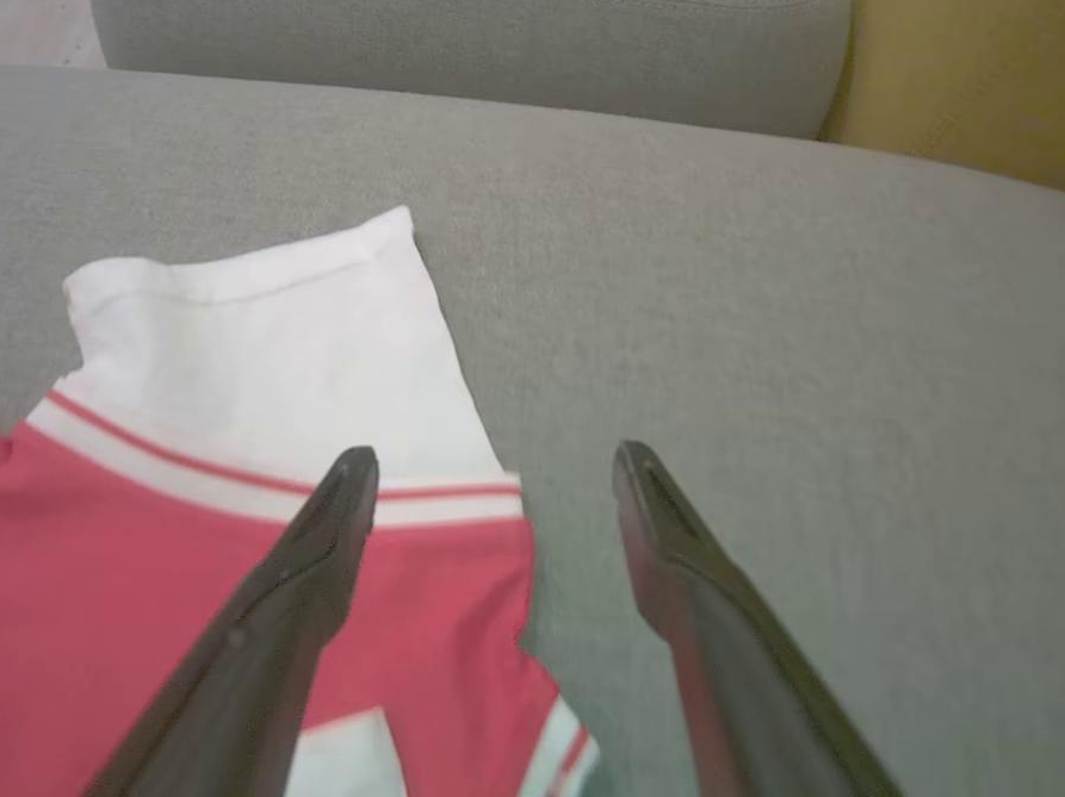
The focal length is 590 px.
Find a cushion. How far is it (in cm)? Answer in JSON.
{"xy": [683, 30], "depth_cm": 38.1}
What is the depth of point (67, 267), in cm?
23.2
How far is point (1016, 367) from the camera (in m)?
0.224
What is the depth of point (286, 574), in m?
0.080
